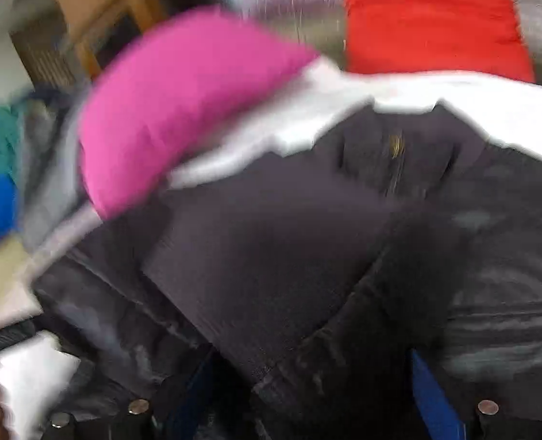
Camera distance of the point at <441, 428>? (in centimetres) 6.3
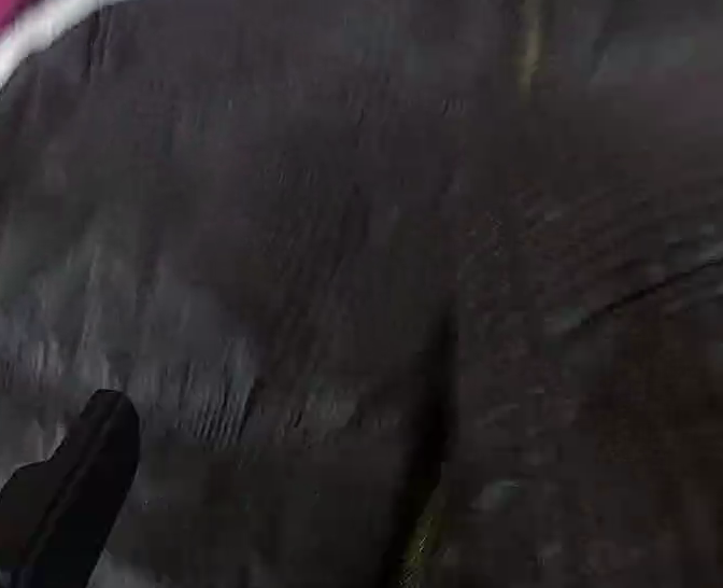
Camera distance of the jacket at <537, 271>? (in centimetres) 15.4
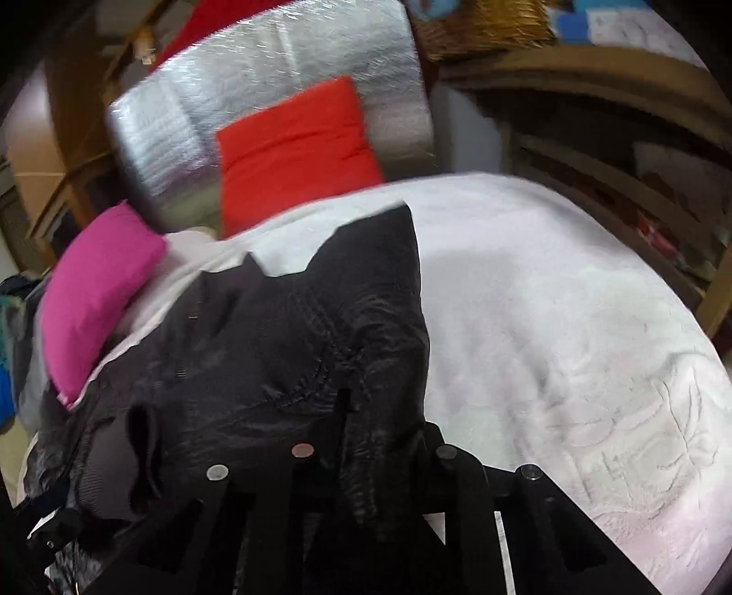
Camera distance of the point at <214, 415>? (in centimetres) 17.2
